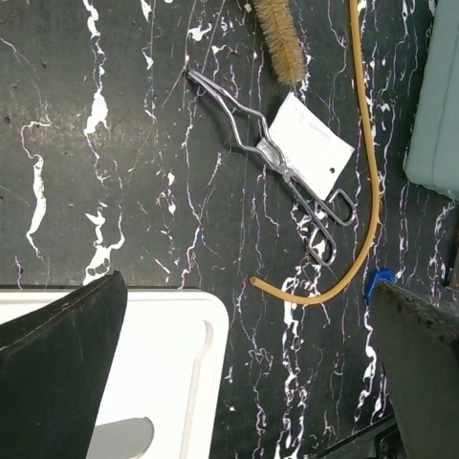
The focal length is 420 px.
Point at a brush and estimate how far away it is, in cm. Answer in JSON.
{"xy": [276, 40], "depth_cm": 33.3}
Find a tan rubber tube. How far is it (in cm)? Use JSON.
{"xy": [304, 300], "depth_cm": 41.5}
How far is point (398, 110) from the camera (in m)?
0.48
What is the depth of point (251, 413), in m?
0.40
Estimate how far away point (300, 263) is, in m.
0.41
